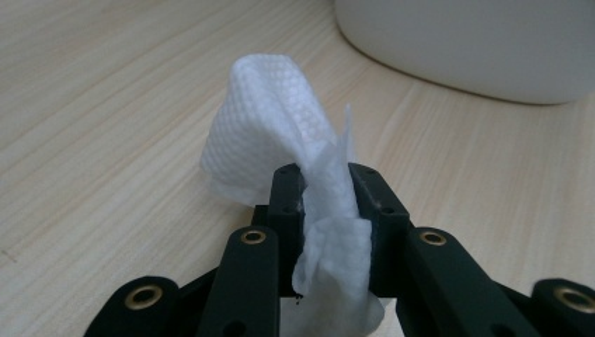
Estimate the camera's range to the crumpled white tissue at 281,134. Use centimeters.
I'd estimate 9.6cm.
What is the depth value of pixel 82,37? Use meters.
It's 0.182m away.
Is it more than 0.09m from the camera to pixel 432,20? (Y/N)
Y.
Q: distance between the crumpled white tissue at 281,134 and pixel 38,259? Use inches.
Just about 4.2in.
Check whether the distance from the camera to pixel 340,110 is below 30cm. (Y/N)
Y.
